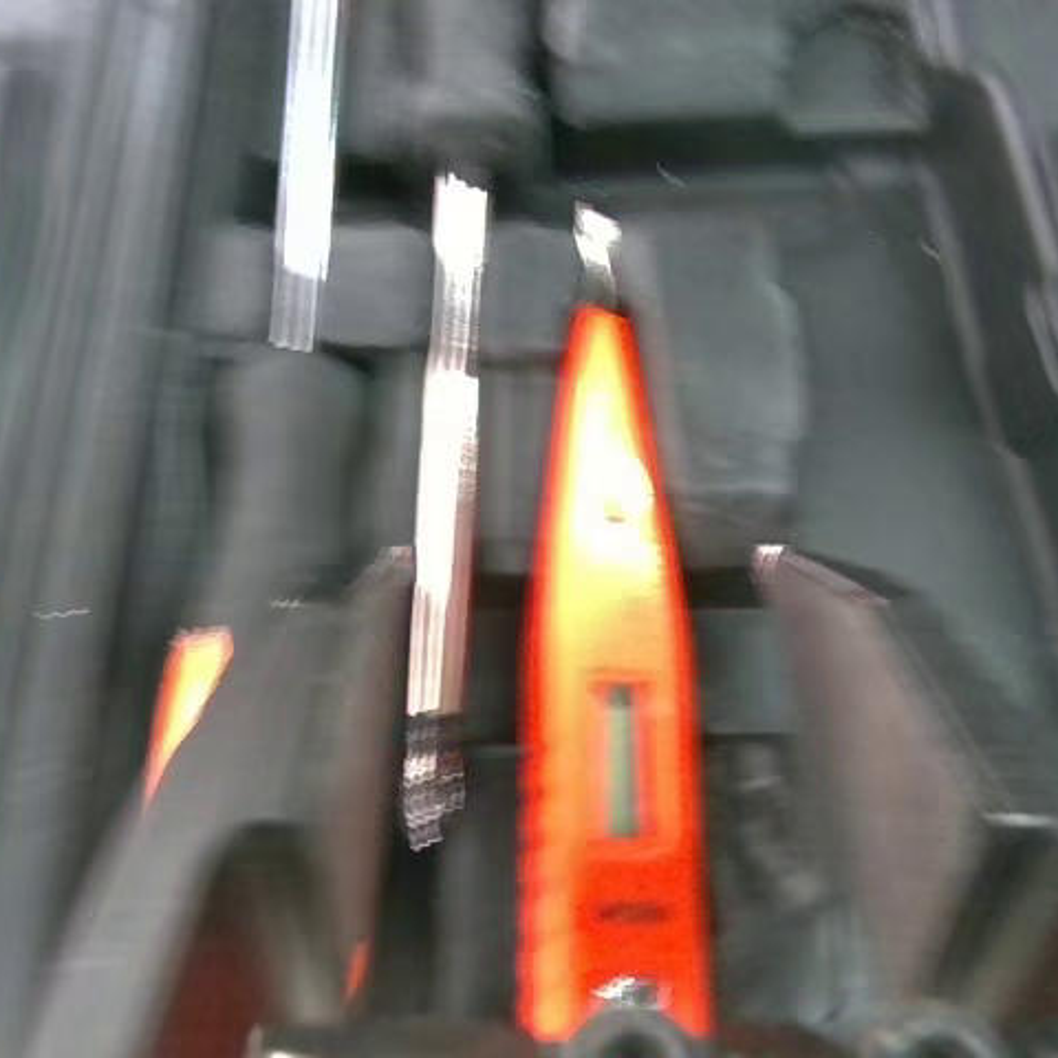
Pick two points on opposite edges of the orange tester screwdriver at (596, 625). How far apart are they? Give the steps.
True span: about 2.0 cm
Endpoints: (530, 625), (688, 625)
Span in the image = 688 - 530 = 158 px
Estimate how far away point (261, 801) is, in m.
0.06
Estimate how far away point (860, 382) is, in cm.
12.6
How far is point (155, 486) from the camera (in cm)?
11.1
